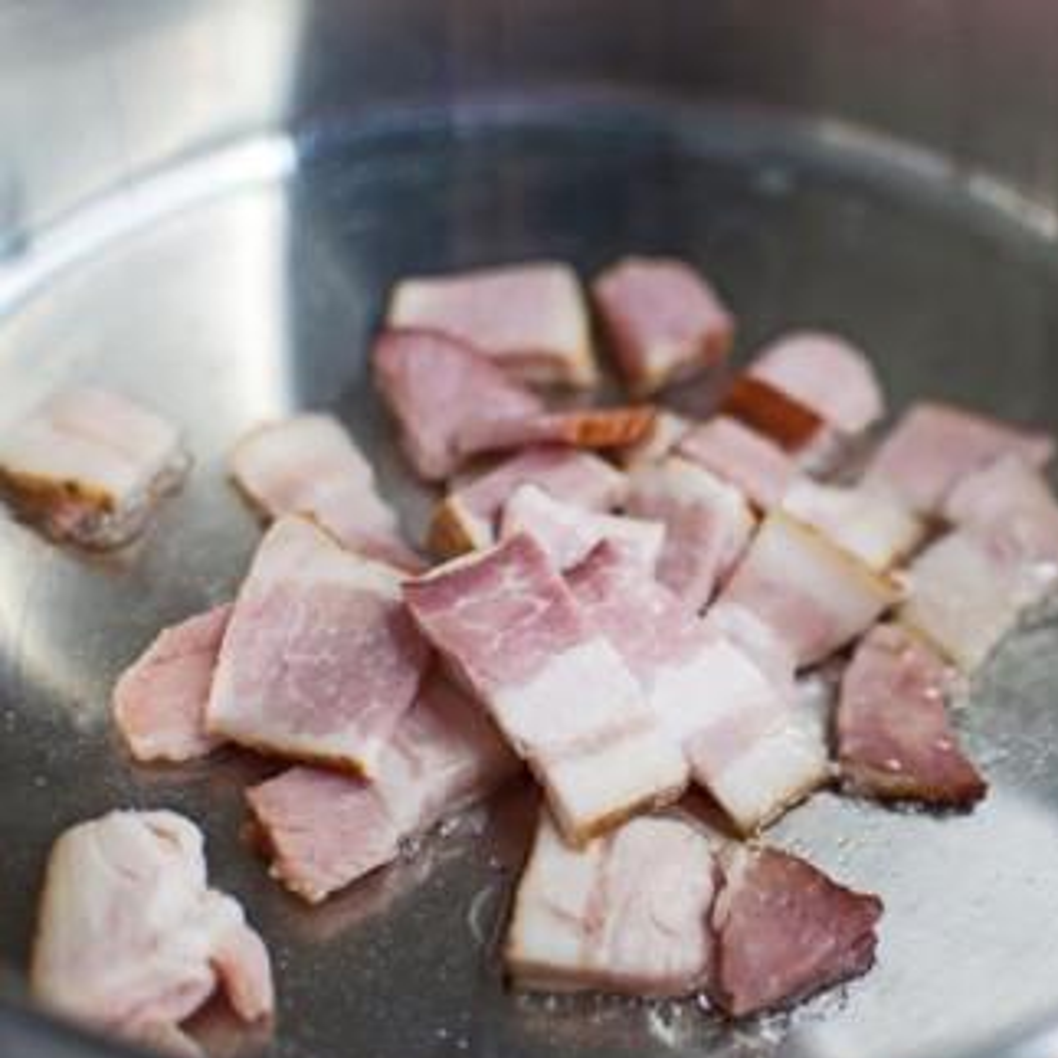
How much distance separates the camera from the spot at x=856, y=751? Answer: 39.9 centimetres.
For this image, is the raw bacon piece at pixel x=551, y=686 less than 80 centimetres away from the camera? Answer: Yep.
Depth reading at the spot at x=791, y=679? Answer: The depth is 40.9 centimetres.
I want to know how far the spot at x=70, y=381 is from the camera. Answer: Approximately 44.2 centimetres.
